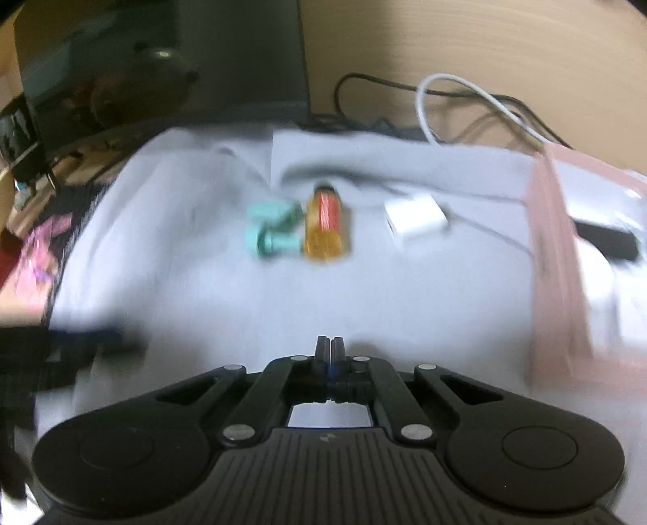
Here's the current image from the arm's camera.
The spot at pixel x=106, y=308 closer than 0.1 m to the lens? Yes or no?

no

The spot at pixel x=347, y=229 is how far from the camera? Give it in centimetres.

25.5 cm

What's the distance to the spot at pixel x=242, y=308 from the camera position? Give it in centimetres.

21.8 cm

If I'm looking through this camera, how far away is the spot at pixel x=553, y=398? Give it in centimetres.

14.8 cm

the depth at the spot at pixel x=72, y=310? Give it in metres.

0.217 m

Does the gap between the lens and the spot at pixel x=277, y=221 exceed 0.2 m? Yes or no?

yes

